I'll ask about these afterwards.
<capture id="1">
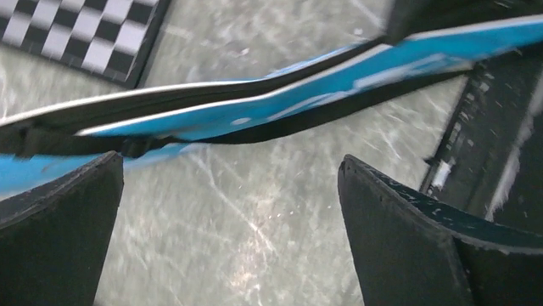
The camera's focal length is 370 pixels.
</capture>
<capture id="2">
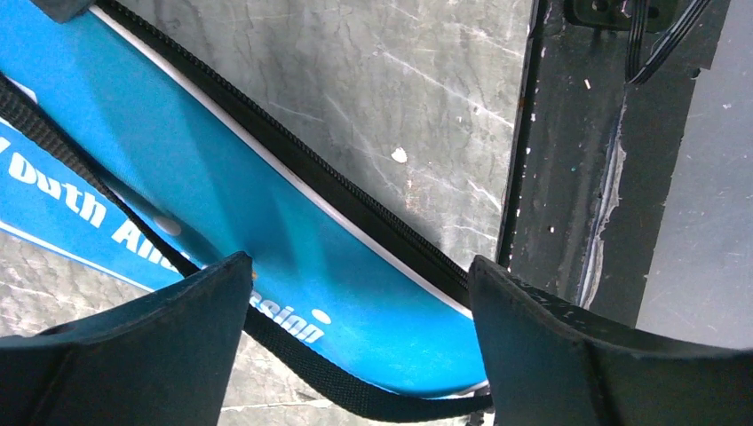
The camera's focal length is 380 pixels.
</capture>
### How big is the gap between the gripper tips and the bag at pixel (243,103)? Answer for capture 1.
4.9 inches

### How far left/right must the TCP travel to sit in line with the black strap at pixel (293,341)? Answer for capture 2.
1.2 inches left

